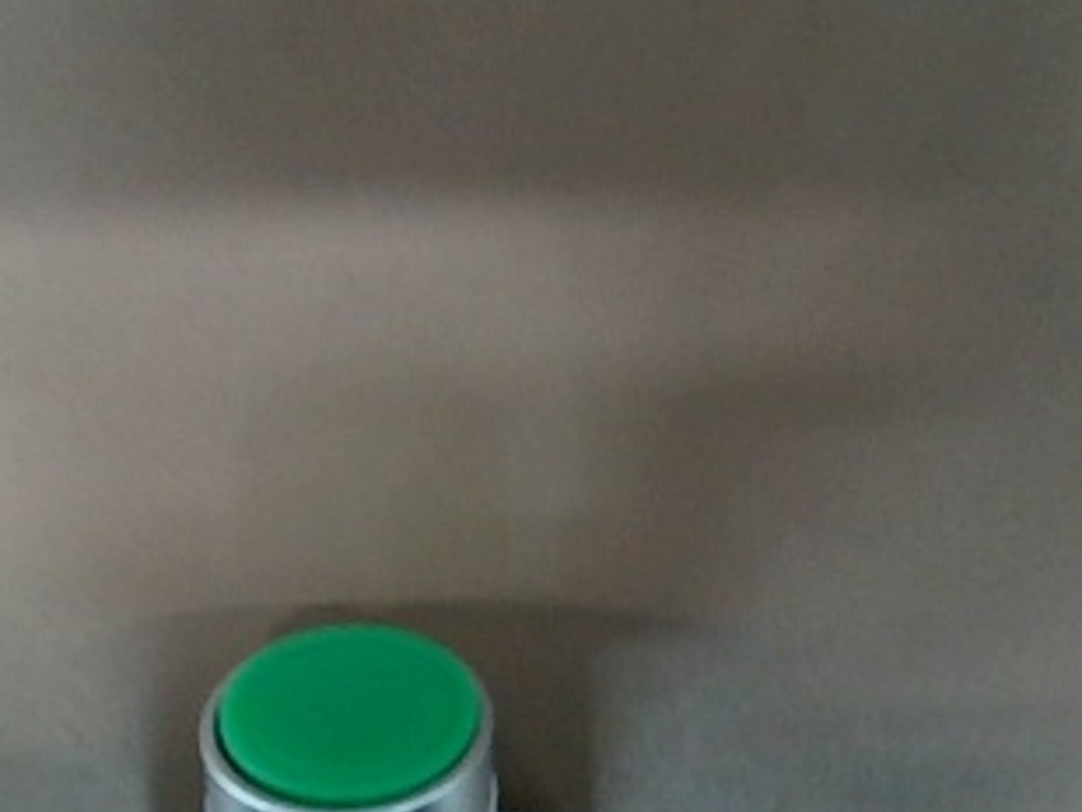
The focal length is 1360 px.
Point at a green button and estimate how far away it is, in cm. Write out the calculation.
Position in the image: (348, 715)
Opposite edges: (218, 715), (481, 715)
Apparent span = 481 − 218 = 263 px
Physical span ≈ 2.4 cm
Distance from the camera = focal length × physical span / apparent span = 1360 × 2.4 / 263 = 12.4 cm
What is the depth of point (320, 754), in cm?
12.1
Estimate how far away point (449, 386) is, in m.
0.130
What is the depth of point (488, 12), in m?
0.114
